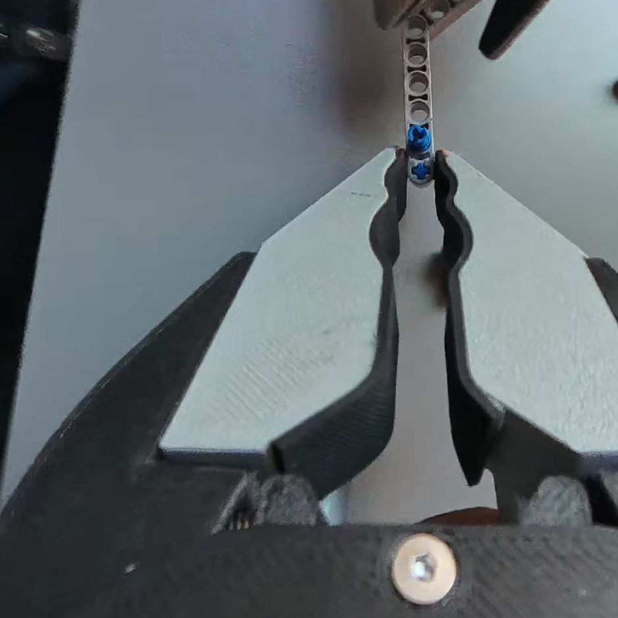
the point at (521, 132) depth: 6.1 inches
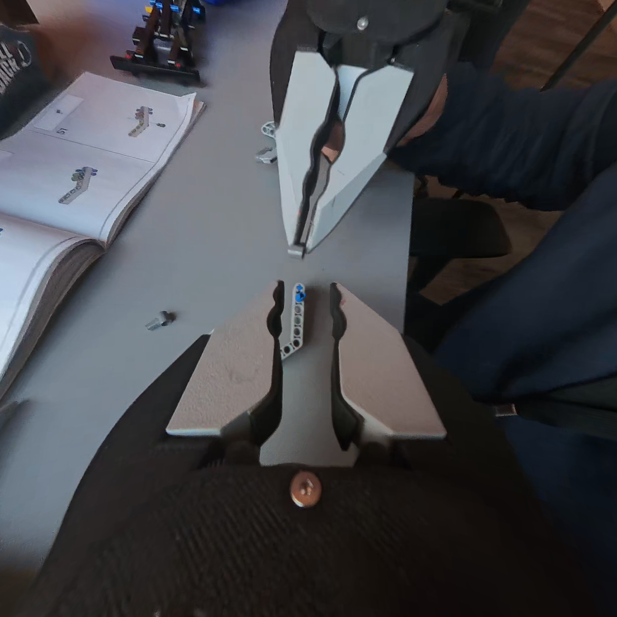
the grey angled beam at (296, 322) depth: 7.4 inches
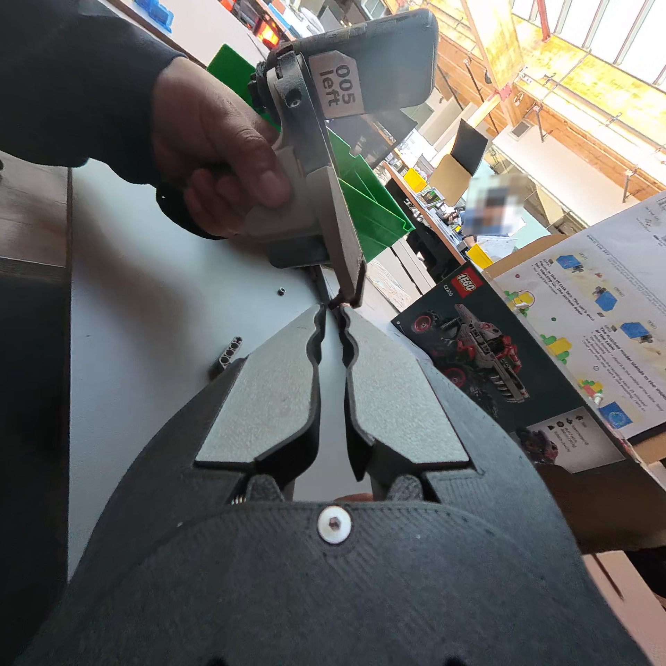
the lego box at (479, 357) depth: 13.7 inches
